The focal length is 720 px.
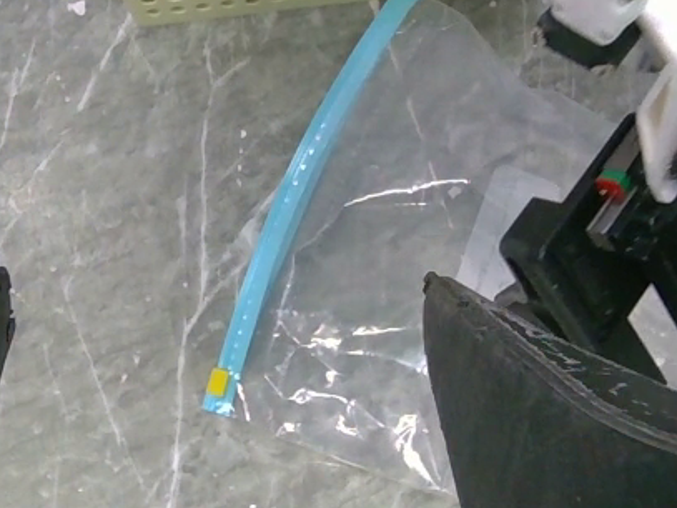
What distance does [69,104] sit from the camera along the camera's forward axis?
1.374 ft

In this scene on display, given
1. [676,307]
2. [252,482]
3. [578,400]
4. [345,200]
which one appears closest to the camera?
[578,400]

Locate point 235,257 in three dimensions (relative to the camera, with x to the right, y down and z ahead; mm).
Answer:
(-60, 2, 413)

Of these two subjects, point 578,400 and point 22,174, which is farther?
point 22,174

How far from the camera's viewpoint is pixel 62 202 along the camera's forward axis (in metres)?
0.41

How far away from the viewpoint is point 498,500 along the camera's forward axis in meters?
0.11

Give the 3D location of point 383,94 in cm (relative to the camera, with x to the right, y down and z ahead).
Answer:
(2.6, -9.6, 43.4)

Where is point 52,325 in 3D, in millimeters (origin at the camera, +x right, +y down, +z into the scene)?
(-164, 42, 399)

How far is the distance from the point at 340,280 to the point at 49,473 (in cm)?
19.4

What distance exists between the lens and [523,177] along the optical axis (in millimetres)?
432

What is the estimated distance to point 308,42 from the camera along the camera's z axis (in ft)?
1.43

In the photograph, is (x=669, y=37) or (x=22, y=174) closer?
(x=669, y=37)

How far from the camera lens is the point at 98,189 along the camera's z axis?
0.41 meters

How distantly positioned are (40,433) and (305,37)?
0.28 meters

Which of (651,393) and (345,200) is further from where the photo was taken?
(345,200)

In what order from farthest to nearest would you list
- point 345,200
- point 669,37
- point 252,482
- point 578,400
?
1. point 345,200
2. point 252,482
3. point 669,37
4. point 578,400

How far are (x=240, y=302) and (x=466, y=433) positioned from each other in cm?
27.3

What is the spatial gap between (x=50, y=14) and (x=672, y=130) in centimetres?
37.0

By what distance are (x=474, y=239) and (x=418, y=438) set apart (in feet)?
0.38

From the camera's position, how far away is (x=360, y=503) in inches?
15.69

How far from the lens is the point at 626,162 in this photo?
0.719ft

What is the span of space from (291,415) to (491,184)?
175 millimetres

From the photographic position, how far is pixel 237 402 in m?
0.40
